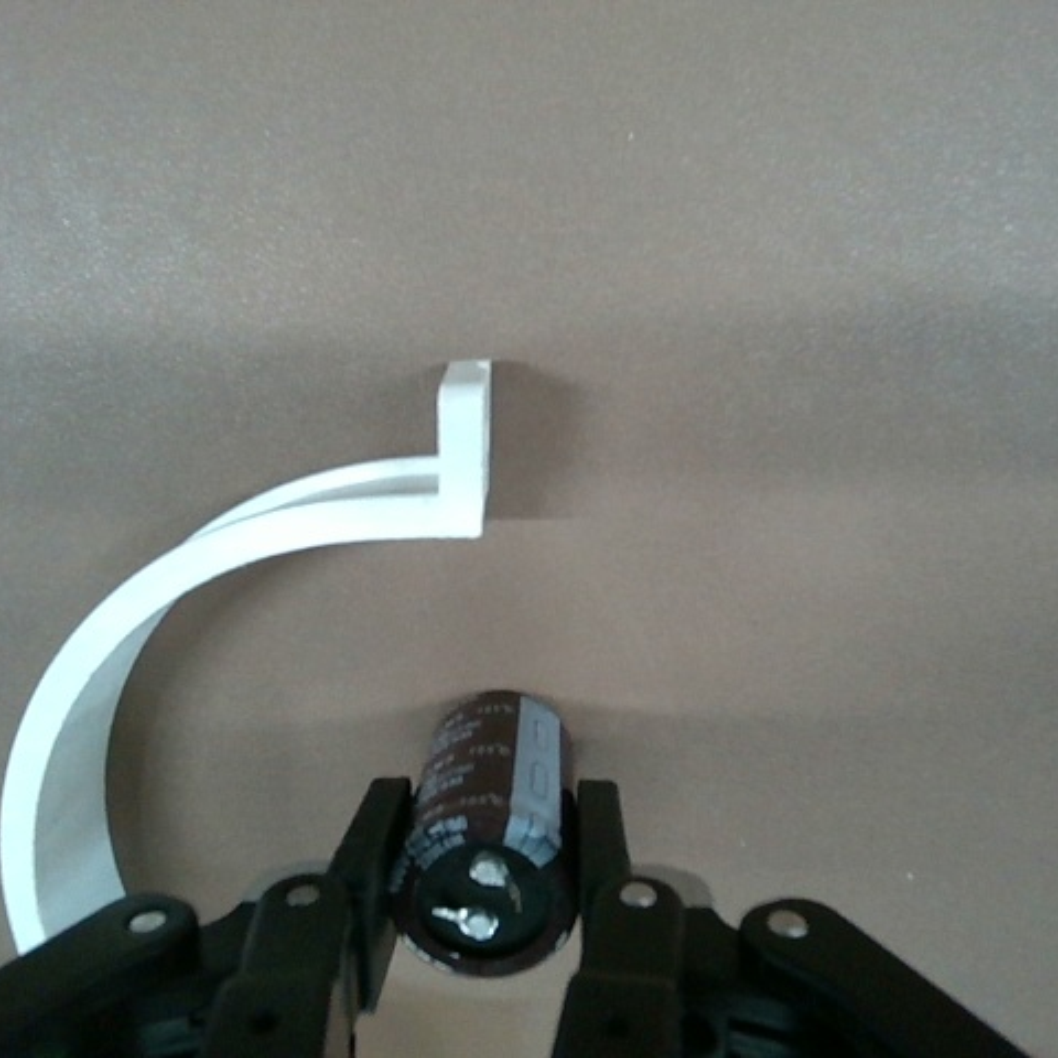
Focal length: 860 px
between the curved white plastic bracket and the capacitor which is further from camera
curved white plastic bracket
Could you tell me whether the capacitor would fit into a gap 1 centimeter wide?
no
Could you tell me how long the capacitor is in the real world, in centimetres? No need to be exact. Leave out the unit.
5
